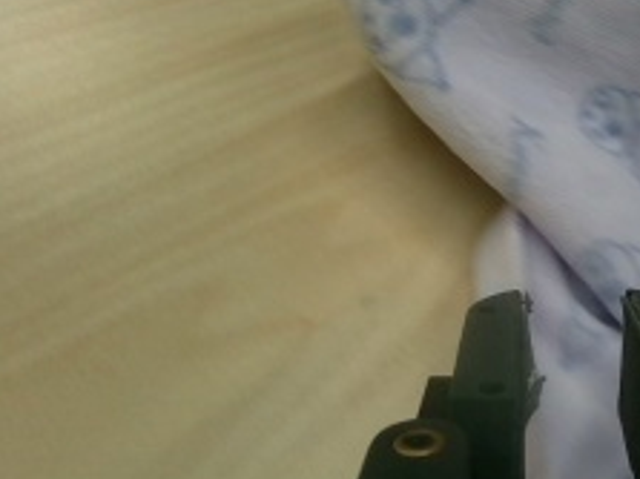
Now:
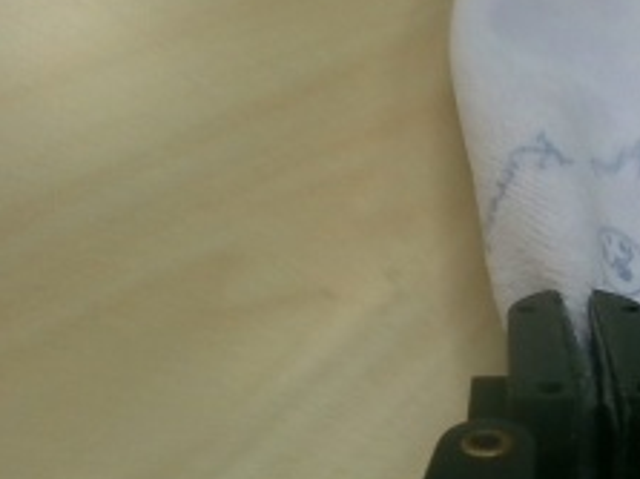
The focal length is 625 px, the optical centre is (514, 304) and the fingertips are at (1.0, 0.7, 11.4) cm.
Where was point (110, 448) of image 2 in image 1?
[102, 468]
